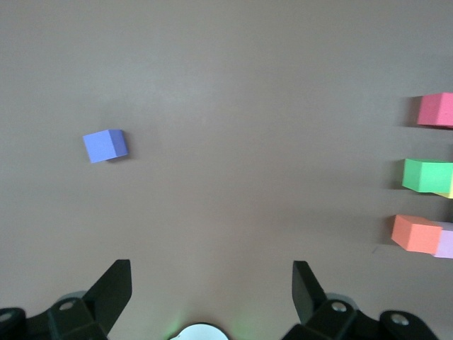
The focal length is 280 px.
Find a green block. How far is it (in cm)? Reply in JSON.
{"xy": [425, 175], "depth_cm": 54.2}
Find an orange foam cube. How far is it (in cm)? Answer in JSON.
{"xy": [417, 234], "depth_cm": 56.1}
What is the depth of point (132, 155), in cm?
63.8
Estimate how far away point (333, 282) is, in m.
0.66
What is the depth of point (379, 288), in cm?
65.0
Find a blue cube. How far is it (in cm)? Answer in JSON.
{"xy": [106, 144], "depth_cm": 57.8}
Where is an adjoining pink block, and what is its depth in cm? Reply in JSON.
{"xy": [436, 108], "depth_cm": 52.7}
